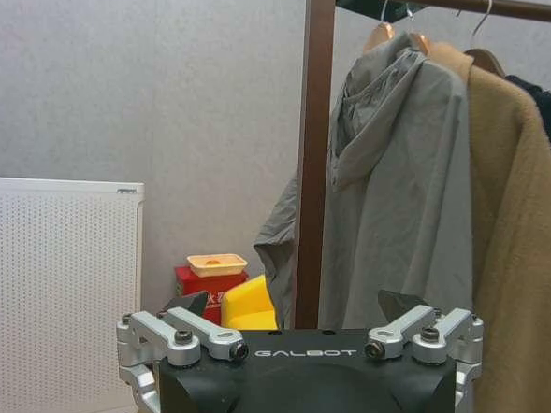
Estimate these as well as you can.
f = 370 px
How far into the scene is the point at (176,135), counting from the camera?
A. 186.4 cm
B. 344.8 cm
A
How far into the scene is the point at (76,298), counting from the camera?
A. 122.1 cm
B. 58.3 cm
A
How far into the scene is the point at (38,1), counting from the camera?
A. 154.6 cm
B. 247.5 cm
A
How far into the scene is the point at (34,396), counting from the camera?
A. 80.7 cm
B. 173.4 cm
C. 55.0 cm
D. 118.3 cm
D
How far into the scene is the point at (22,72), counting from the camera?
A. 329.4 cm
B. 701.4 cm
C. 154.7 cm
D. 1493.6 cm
C
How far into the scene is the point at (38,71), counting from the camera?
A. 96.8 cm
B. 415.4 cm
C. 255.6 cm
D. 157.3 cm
D
